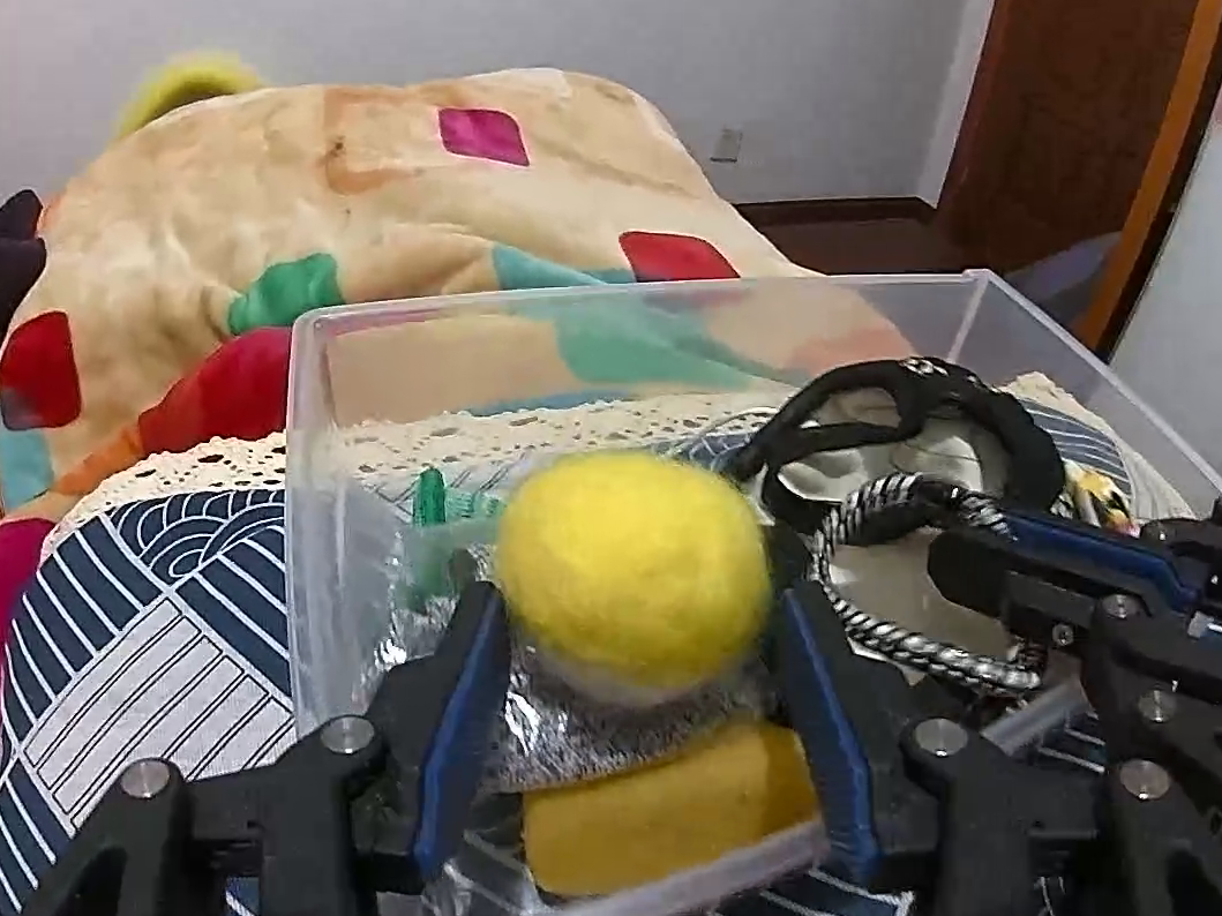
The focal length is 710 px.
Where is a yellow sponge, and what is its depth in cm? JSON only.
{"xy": [630, 564], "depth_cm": 10.3}
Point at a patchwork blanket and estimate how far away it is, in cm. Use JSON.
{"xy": [252, 210], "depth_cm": 50.4}
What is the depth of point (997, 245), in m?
1.981
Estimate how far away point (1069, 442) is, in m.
0.232
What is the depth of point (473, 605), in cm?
10.5
